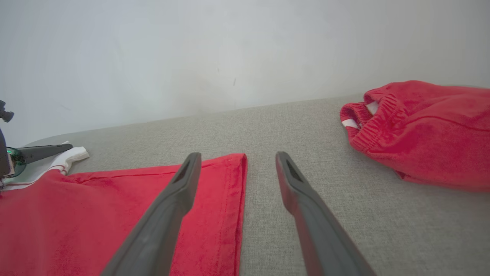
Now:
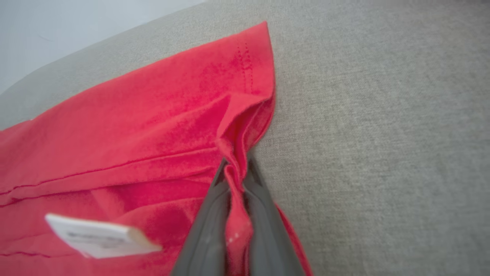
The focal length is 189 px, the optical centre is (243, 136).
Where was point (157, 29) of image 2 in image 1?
[158, 146]
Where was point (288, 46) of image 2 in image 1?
[259, 212]
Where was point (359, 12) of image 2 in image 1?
[322, 185]
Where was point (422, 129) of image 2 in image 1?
out of view
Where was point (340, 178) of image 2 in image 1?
out of view
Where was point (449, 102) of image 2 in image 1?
out of view
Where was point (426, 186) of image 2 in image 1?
out of view
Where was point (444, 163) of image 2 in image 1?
out of view
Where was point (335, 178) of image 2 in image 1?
out of view
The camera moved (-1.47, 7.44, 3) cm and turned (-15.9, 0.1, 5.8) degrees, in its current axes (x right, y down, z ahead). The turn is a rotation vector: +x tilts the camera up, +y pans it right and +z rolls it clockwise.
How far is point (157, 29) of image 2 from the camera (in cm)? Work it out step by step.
Match in image 1: (158, 146)
Lens distortion: small
With the camera's turn undone = (158, 146) rotated by (15.9, -0.1, -5.8) degrees = (155, 102)
Parallax in y = 102 - 29 = 73 px
Pixels from centre = 102 - 136 = -34 px
Depth = (focal length * move down - pixels from centre * move ahead) / parallax = (189 * 7.44 - (-34) * 3) / 73 = (1406.16 - (-102)) / 73 = 1508.16 / 73 = 20.7 cm
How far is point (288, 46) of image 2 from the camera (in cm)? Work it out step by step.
Match in image 1: (259, 212)
Lens distortion: small
With the camera's turn undone = (259, 212) rotated by (15.9, -0.1, -5.8) degrees = (262, 154)
Parallax in y = 154 - 46 = 108 px
Pixels from centre = 154 - 136 = 18 px
Depth = (focal length * move down - pixels from centre * move ahead) / parallax = (189 * 7.44 - 18 * 3) / 108 = (1406.16 - 54) / 108 = 1352.16 / 108 = 12.5 cm
